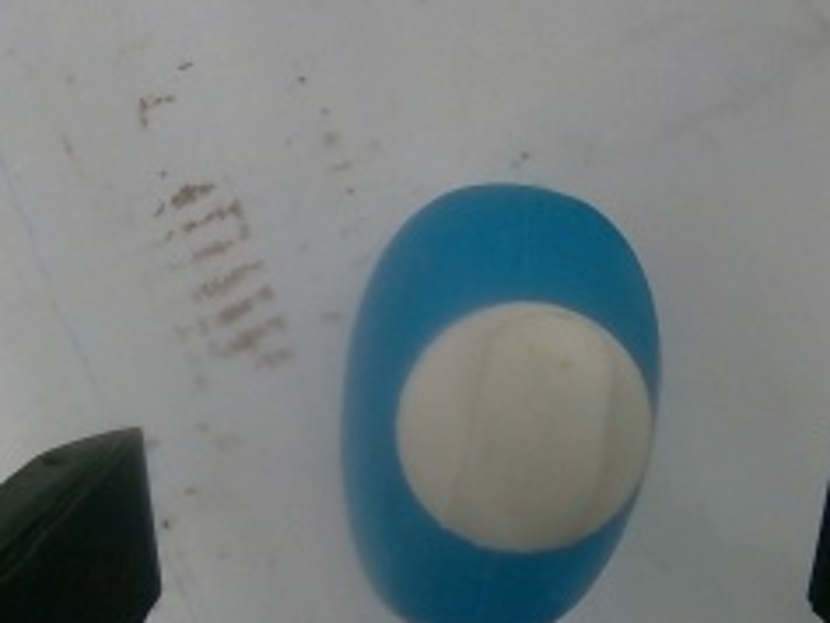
### What's the grasp width for the cap?
0.032 m

### Estimate depth: the cap.
0.092 m

